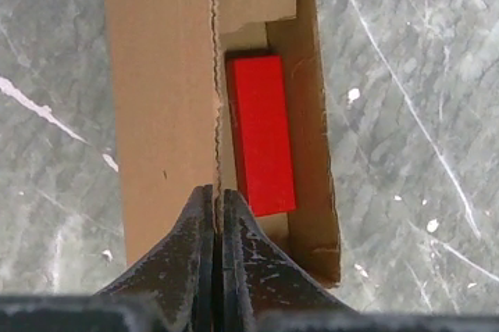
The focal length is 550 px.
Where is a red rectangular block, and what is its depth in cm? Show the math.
Location: (256, 85)
Opposite edges: (253, 57), (269, 213)
Size in pixels = √((269 - 253)² + (213 - 57)²) = 157 px
True size ≈ 8.6 cm
Depth = focal length · true size / size in pixels = 550 · 8.6 / 157 = 30.1 cm
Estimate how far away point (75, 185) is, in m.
0.300
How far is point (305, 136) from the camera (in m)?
0.296
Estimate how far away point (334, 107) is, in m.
0.322
